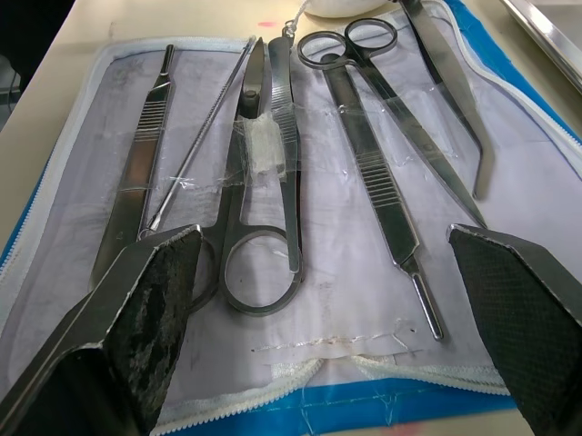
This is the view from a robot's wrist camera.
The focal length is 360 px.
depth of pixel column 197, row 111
~14.0 centimetres.
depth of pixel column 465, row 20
~17.2 centimetres.
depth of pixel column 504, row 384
~7.8 centimetres.
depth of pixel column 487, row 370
~7.8 centimetres.
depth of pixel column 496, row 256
~7.6 centimetres.
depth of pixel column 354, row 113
~13.2 centimetres.
